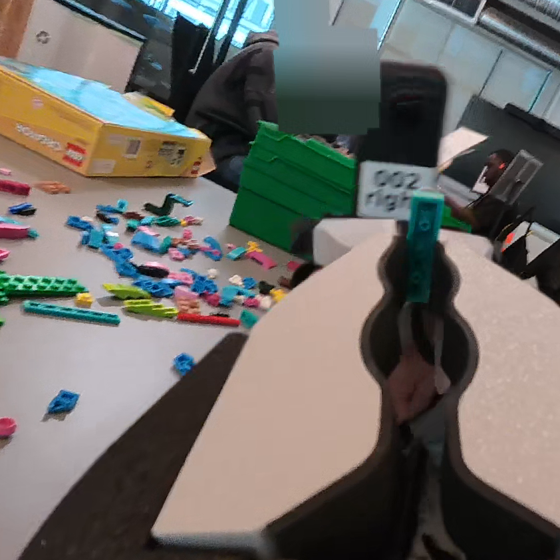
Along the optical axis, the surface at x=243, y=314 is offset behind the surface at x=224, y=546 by 36.7 cm.
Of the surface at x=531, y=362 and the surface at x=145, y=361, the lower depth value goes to the surface at x=531, y=362.
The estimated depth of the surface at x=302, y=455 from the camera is 7.4 cm.
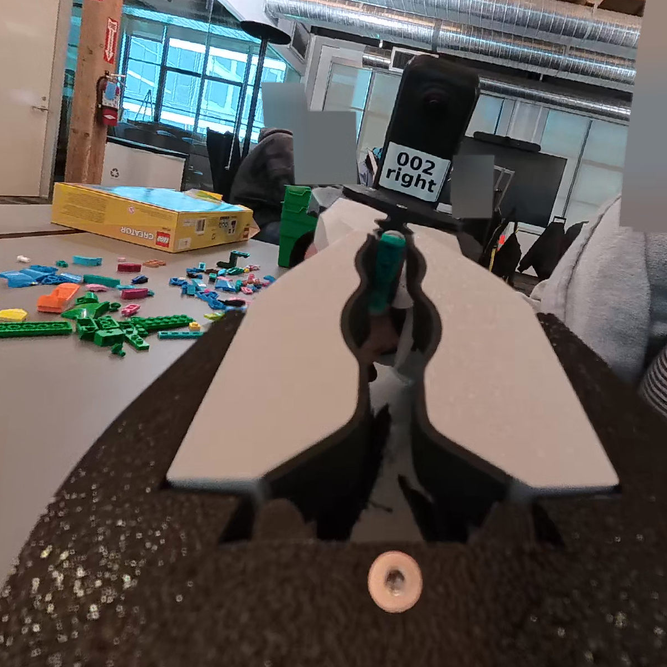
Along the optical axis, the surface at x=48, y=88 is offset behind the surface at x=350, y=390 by 442.2 cm.
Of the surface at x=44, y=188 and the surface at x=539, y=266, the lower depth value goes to the surface at x=539, y=266.
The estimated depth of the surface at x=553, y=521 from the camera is 6.0 cm.
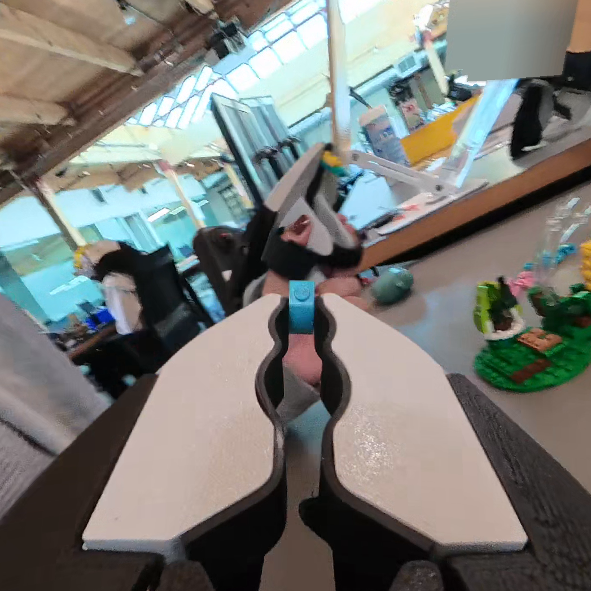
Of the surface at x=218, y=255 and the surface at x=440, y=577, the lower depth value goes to the surface at x=440, y=577.
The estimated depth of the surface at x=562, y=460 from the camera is 21.0 cm.
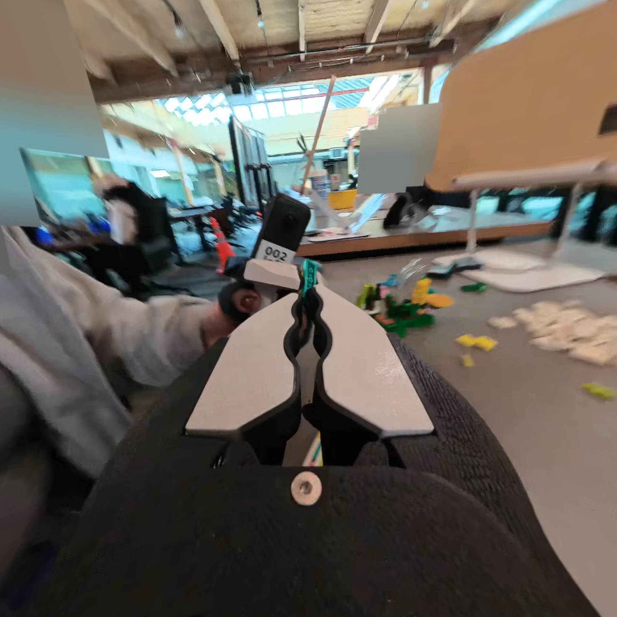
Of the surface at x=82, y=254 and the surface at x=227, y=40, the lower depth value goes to the surface at x=82, y=254.
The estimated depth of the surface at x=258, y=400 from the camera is 7.1 cm.
